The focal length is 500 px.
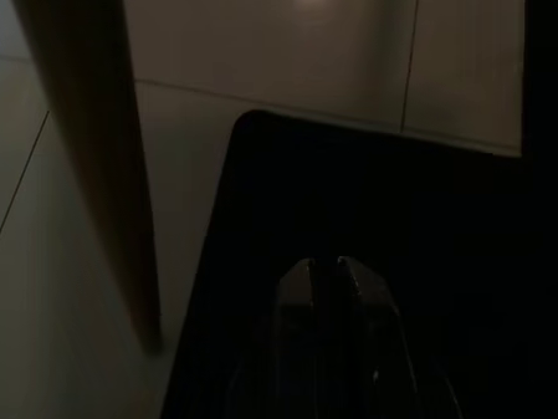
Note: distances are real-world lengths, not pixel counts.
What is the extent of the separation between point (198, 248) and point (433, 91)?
48.0cm

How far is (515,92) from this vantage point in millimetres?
866

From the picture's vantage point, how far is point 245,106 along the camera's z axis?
844 millimetres

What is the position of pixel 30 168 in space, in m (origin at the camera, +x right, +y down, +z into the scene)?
(-0.395, -0.065, 0.803)

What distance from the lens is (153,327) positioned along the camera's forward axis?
67.3cm

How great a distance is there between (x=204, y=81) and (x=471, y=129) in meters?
0.459

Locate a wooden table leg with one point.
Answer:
[92,128]

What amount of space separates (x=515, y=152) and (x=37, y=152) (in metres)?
0.785

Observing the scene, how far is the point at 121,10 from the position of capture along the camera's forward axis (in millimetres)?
293

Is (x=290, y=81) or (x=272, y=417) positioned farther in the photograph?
(x=290, y=81)

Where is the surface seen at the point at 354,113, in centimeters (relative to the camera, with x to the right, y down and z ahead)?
(12.9, -16.1, 84.5)

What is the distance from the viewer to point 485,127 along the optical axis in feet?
2.764

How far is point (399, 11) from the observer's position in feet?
2.993

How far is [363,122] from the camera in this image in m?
0.840

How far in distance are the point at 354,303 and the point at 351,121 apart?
78.4 centimetres

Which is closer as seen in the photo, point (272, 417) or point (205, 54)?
point (272, 417)

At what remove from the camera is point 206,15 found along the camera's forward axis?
0.897 metres
